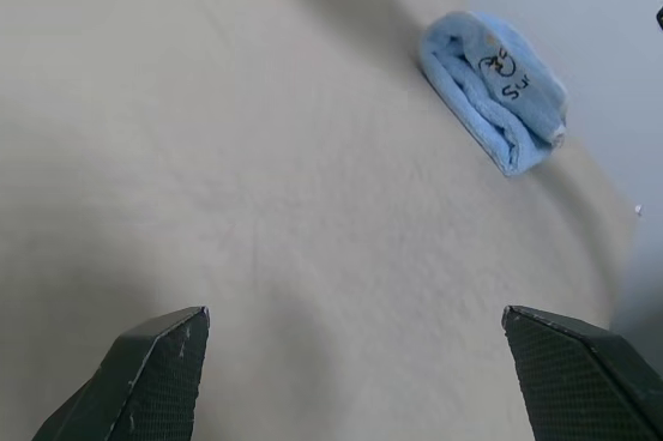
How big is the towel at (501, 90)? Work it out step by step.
Actual span ≈ 14.1 cm
Edges: (442, 18), (550, 151)
Span in pixels = √((550 − 442)² + (151 − 18)²) = 171 px
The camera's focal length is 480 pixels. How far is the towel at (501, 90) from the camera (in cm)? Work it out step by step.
Depth = focal length × actual span ÷ span in pixels = 480 × 14.1 ÷ 171 = 39.6 cm
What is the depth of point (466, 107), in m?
0.39
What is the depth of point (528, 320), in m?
0.09
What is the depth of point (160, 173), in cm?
17.6
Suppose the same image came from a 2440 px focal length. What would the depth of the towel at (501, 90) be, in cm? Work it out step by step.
Depth = focal length × actual span ÷ span in pixels = 2440 × 14.1 ÷ 171 = 201.2 cm
